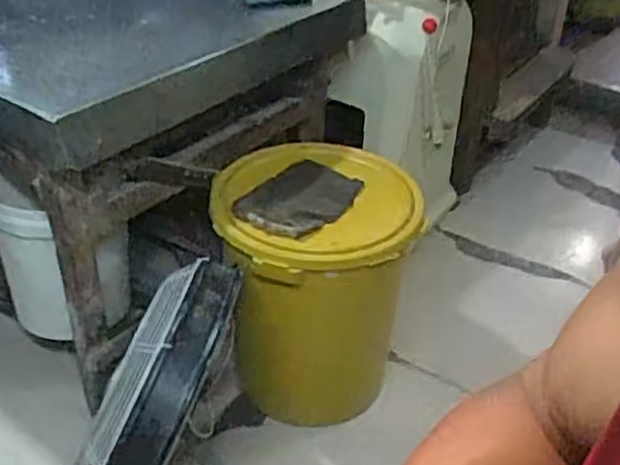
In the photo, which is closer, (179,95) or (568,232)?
(179,95)

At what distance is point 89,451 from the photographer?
112.4cm

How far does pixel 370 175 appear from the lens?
1.53 meters

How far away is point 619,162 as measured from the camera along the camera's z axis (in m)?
2.63

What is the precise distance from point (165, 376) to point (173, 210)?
570 mm

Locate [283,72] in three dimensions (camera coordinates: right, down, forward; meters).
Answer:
(-0.058, -0.360, 1.647)

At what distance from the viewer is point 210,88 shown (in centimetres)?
151.1

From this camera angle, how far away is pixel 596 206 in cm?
248.2

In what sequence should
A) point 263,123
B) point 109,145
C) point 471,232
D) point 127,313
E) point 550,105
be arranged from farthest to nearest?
1. point 550,105
2. point 471,232
3. point 263,123
4. point 127,313
5. point 109,145

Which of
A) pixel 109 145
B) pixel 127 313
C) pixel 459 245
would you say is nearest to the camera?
pixel 109 145

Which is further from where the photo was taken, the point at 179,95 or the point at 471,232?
the point at 471,232

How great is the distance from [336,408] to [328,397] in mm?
64

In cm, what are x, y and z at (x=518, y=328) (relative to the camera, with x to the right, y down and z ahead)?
(58.9, 27.1, 204.4)

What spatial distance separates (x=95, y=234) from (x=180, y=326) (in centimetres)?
43.6

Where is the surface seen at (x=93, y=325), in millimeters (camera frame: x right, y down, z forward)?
(-468, 201, 1592)

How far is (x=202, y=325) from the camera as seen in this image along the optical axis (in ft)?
3.88

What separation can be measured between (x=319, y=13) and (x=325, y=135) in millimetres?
508

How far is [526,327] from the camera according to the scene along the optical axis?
6.748 ft

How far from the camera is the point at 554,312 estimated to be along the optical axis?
212.3 cm

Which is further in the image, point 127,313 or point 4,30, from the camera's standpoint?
point 4,30

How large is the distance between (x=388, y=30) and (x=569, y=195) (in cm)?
100.7

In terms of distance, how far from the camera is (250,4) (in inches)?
62.87

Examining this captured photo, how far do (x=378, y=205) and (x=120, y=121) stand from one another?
1.700 feet
